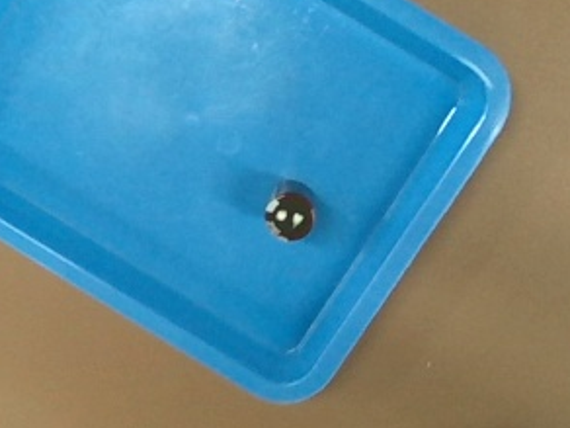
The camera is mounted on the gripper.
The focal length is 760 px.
**Question:** If I'm looking through this camera, how far away is the point at (153, 34) (cm)? Reply in plain English.
**Answer:** The z-distance from the camera to the point at (153, 34) is 48.8 centimetres.

**Question:** Looking at this photo, what's the depth of the tray at (122, 94) (cm)? Reply in plain English.
**Answer:** The tray at (122, 94) sits 49.7 centimetres from the camera.

**Question:** I want to know how far the point at (414, 356) is from the camera. [cm] Reply in plain English.
**Answer:** Along the camera's viewing axis, the point at (414, 356) is 53.1 centimetres out.

